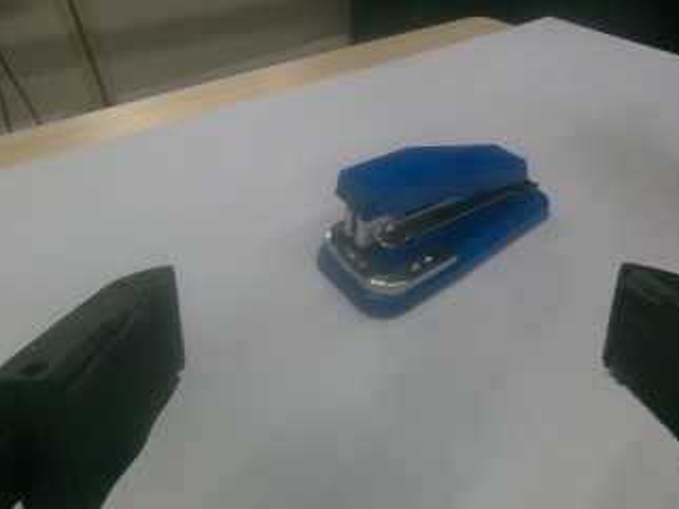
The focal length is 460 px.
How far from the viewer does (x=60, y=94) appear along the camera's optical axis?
1.25 m

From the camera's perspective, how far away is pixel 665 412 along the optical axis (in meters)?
0.08

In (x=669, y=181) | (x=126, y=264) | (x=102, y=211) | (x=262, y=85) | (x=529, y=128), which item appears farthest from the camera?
(x=262, y=85)

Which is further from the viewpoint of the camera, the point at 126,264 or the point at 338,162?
the point at 338,162

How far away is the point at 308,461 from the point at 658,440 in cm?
13.2

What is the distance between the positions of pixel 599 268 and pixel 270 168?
0.20m

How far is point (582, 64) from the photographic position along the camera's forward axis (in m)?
0.43

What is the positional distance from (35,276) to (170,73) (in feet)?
4.49

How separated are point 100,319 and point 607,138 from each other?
0.36 m

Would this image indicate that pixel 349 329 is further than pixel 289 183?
No

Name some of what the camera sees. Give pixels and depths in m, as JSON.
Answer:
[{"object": "stapler", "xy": [433, 223], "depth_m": 0.222}]

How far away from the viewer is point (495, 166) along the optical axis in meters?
0.23

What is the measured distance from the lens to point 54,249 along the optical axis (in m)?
0.24

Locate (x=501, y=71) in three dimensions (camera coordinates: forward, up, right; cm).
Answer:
(41.9, 16.8, 14.9)

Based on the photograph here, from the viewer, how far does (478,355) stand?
0.20 metres

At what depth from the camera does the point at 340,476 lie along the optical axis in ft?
0.53

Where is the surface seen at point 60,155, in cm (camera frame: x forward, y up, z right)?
(31.1, 6.6, -18.8)

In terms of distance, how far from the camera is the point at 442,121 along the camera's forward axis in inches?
13.73
